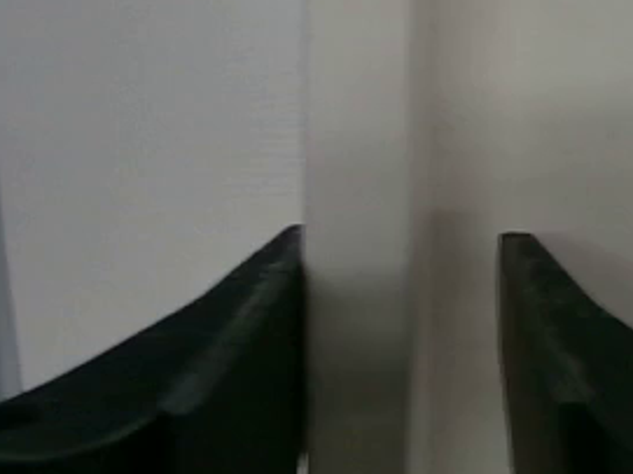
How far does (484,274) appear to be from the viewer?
147 millimetres

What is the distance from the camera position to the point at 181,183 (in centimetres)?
42.3

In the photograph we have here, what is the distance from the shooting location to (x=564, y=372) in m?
0.09

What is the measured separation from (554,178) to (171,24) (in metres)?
0.30

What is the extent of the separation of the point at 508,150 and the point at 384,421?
0.05 m

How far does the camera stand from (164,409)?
0.259 ft

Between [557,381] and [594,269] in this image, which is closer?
[557,381]

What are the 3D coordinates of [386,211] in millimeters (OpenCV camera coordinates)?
(9, -3, 122)

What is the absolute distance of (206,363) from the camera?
3.68 inches

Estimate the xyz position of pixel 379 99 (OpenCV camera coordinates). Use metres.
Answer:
(0.008, -0.018, 0.120)

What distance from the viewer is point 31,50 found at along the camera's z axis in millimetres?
422

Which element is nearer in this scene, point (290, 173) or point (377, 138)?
point (377, 138)

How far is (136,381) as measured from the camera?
0.09m

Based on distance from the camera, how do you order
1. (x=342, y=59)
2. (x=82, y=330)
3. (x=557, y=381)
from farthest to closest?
1. (x=82, y=330)
2. (x=342, y=59)
3. (x=557, y=381)

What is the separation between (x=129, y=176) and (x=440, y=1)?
305 mm

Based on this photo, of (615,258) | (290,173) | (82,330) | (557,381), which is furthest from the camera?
(82,330)

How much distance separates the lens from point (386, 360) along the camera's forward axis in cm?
12.5

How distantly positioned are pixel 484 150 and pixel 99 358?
0.07m

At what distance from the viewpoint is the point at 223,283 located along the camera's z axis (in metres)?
0.12

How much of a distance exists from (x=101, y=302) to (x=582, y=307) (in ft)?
1.19

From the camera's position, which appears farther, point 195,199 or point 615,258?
point 195,199

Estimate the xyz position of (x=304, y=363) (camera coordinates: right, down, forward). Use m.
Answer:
(-0.001, 0.018, 0.135)

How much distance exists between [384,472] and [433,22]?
2.64 inches
